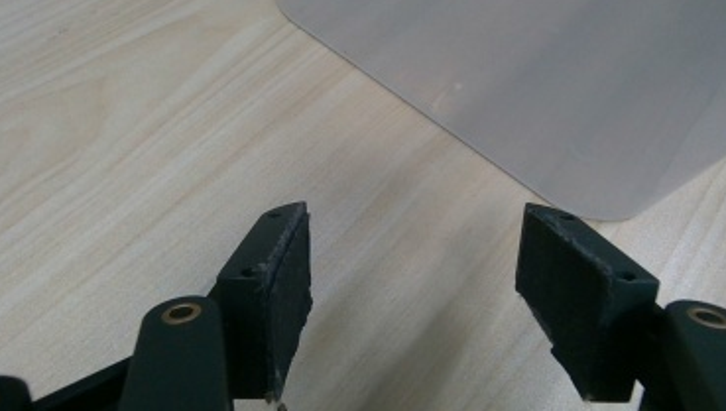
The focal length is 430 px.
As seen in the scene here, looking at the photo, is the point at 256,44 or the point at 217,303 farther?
the point at 256,44

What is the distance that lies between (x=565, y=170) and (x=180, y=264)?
0.132m

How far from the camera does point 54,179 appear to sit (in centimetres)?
14.3

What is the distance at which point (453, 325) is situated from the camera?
0.406 ft

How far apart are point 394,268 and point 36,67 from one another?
0.506 feet

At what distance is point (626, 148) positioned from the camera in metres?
0.154

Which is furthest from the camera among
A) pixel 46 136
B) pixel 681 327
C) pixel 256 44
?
pixel 256 44

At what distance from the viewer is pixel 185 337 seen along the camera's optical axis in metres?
0.062

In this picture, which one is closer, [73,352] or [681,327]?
[681,327]

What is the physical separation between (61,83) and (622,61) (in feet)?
0.725

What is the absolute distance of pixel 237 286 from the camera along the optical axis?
7.0cm

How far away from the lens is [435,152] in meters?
0.151

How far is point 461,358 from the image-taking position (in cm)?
12.0

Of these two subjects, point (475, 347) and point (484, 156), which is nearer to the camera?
point (475, 347)

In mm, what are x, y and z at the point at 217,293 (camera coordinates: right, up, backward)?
(-24, -15, -71)

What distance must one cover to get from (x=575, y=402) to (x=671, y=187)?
86 mm

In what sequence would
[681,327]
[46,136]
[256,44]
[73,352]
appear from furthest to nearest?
[256,44] → [46,136] → [73,352] → [681,327]

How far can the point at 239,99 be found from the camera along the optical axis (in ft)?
0.525

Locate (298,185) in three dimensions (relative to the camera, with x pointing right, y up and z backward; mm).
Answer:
(-22, 7, -144)

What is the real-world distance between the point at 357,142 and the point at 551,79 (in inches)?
3.32

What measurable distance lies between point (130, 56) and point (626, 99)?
195 mm

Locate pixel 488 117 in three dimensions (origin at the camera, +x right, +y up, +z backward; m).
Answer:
(0.048, 0.033, -0.159)

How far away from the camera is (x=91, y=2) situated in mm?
181
